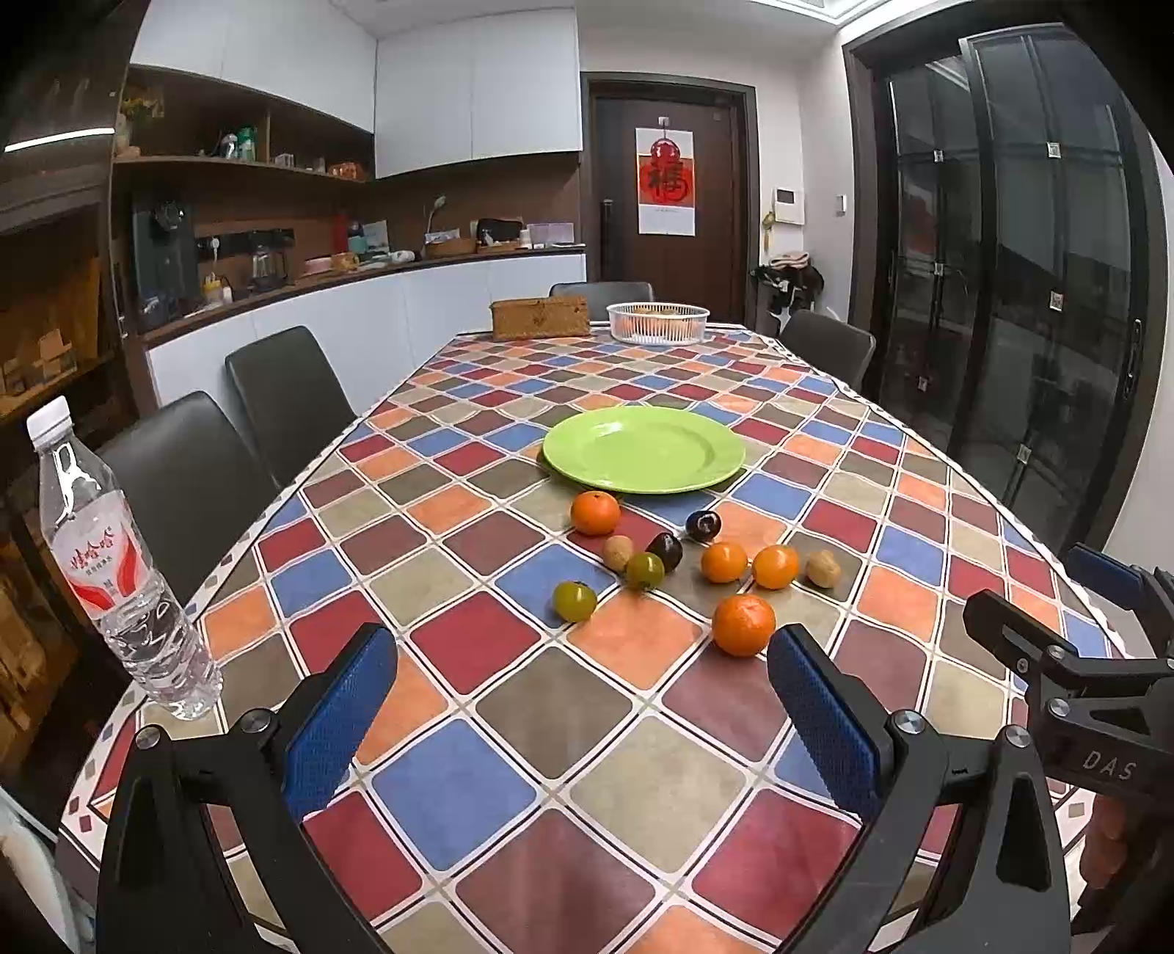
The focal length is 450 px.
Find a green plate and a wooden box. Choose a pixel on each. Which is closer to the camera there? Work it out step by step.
Green plate: at (633, 448), depth ~ 50.8 cm
Wooden box: at (519, 319), depth ~ 108.5 cm
Depths: 50.8 < 108.5
Answer: green plate
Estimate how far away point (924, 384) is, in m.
1.45
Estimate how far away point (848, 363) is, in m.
0.77
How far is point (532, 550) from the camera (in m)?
0.36
